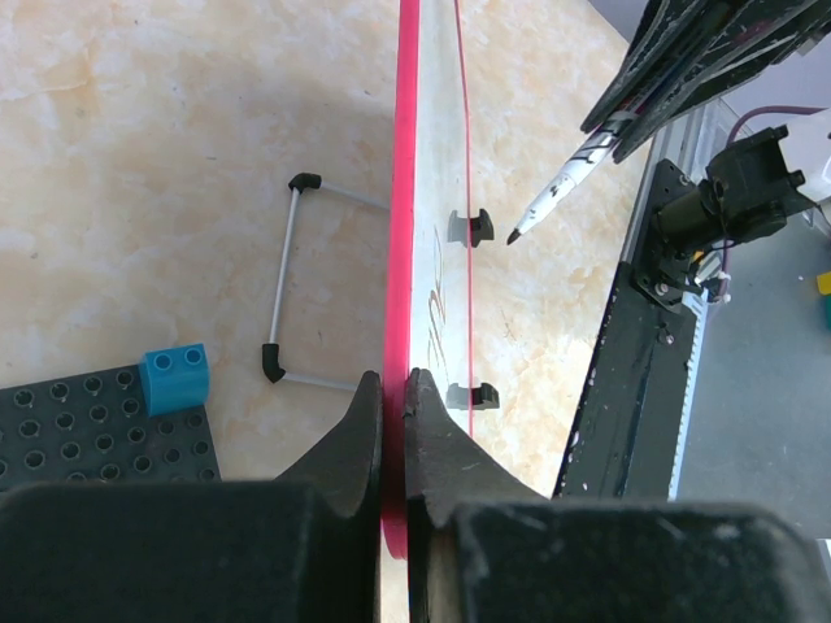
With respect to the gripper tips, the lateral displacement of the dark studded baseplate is 6.9 in left.
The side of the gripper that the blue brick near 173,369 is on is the left.
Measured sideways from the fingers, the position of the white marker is 3.0 in right.
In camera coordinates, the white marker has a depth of 8.7 in.
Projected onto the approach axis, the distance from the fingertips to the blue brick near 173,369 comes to 3.5 in.
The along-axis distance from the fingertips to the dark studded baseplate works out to 2.3 in.
